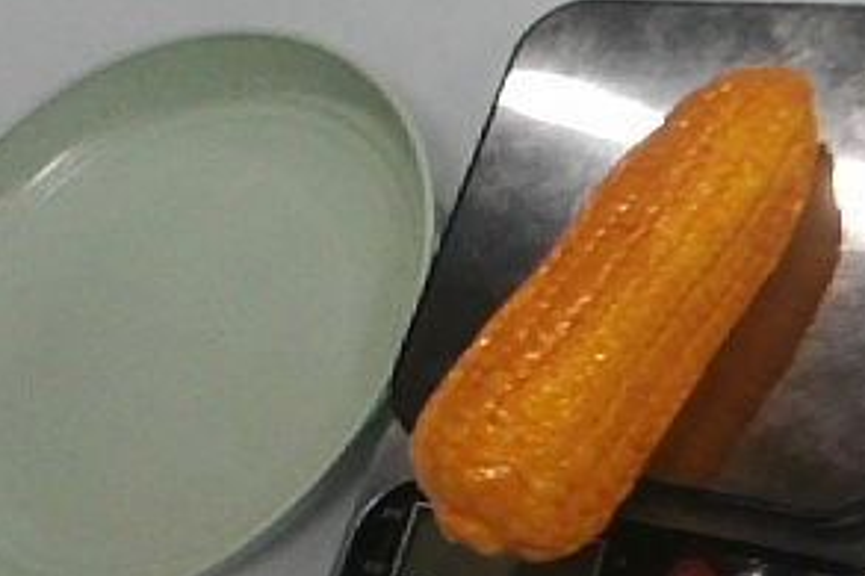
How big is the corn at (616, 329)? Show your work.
Real size ≈ 13.4 cm
Edge pixels: (459, 539), (805, 78)
Size in pixels = √((805 − 459)² + (539 − 78)²) = 576 px
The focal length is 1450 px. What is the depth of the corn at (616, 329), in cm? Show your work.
Distance = focal length × real size ÷ size in pixels = 1450 × 13.4 ÷ 576 = 33.7 cm
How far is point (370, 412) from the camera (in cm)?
38.1
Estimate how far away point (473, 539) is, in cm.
31.2
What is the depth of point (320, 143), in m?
0.461
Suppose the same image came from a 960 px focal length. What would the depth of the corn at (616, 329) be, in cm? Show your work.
Distance = focal length × real size ÷ size in pixels = 960 × 13.4 ÷ 576 = 22.3 cm
